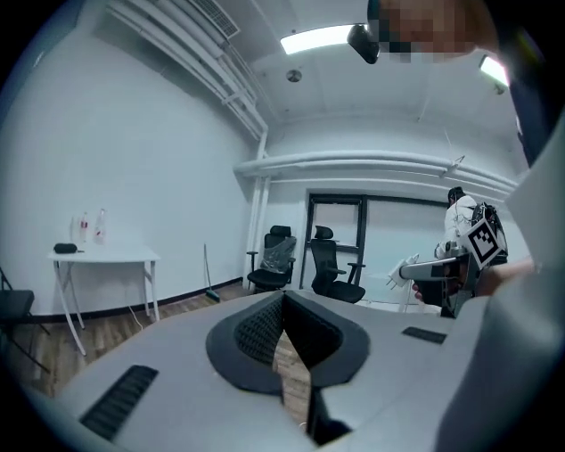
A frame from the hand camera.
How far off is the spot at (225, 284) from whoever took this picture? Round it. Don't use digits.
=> seven feet
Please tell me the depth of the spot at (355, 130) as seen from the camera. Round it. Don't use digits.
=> six feet
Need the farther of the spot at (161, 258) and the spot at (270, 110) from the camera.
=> the spot at (270, 110)
